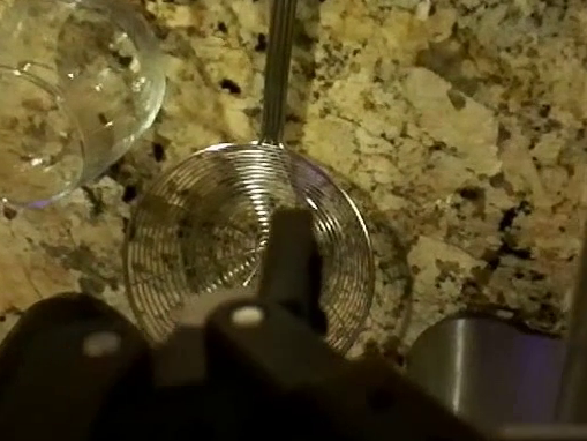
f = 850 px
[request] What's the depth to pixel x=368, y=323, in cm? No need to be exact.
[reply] 52 cm
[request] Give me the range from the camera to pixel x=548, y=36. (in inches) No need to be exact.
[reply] 16 in
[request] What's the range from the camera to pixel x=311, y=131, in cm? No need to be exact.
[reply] 46 cm
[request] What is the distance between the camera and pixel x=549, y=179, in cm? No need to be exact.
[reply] 44 cm
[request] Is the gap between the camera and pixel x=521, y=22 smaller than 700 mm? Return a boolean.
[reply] true
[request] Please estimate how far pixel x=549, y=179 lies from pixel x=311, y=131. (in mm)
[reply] 131 mm
